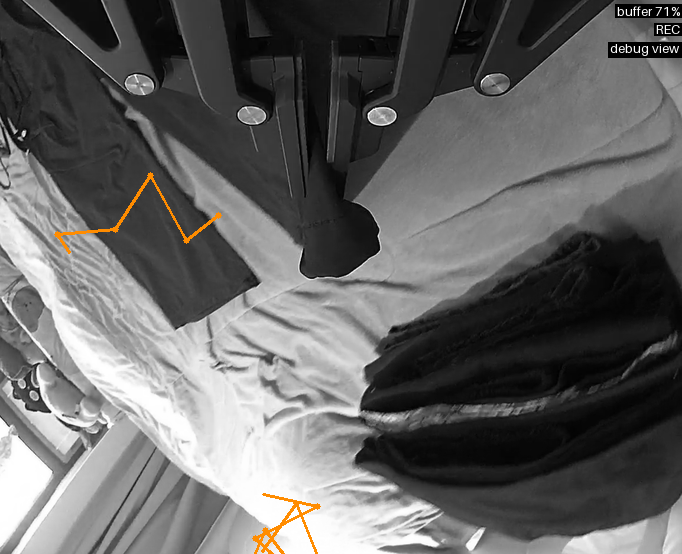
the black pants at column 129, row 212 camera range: 0.412 meters.
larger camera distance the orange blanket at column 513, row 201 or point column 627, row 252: The orange blanket at column 513, row 201.
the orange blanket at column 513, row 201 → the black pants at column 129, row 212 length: 0.438 meters.
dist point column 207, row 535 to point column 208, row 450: 0.882 meters.
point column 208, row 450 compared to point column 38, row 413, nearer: Point column 208, row 450.
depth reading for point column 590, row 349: 0.141 meters.
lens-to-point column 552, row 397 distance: 0.148 meters.
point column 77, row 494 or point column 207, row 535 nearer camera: Point column 77, row 494.
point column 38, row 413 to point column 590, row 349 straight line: 2.518 meters.
